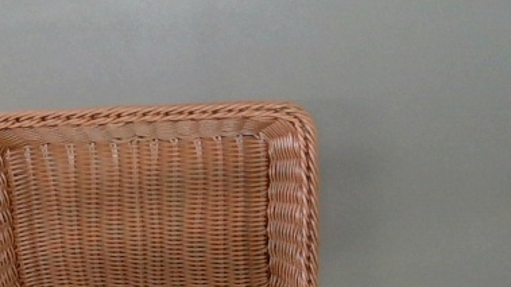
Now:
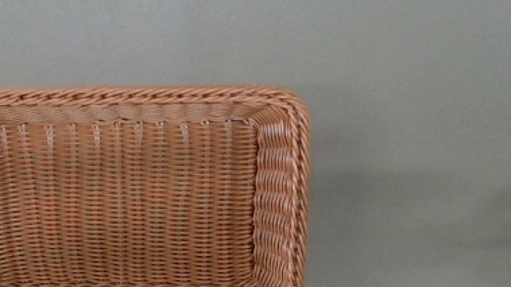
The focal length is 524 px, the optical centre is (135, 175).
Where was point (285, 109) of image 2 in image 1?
[292, 123]
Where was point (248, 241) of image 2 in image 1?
[263, 252]
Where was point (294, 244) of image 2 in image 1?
[307, 253]
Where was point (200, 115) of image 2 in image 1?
[212, 131]
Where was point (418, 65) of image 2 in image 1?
[423, 77]
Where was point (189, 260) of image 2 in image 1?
[206, 271]
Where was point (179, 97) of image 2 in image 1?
[191, 114]
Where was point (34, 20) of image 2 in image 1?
[54, 48]
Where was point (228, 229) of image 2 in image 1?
[243, 240]
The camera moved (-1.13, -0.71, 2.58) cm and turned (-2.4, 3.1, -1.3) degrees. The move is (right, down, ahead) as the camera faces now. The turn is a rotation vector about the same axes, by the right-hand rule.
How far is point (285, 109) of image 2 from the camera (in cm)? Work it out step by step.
In image 1: (292, 123)
Lens distortion: small
Without the rotation = (292, 123) rotated by (2.4, -3.1, 1.3) degrees = (264, 105)
Parallax in x = 264 − 285 = -21 px
Pixels from centre = 264 − 135 = 129 px
Depth = (focal length × move right − pixels from centre × move ahead) ÷ parallax = (524 × (-1.13) − 129 × 2.58) ÷ (-21) = (-592.12 − 332.82) ÷ (-21) = -924.94 ÷ (-21) = 44.0 cm
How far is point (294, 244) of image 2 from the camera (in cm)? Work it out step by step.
In image 1: (307, 253)
Lens distortion: small
Without the rotation = (307, 253) rotated by (2.4, -3.1, 1.3) degrees = (274, 233)
Parallax in x = 274 − 294 = -20 px
Pixels from centre = 274 − 135 = 139 px
Depth = (focal length × move right − pixels from centre × move ahead) ÷ parallax = (524 × (-1.13) − 139 × 2.58) ÷ (-20) = (-592.12 − 358.62) ÷ (-20) = -950.74 ÷ (-20) = 47.5 cm
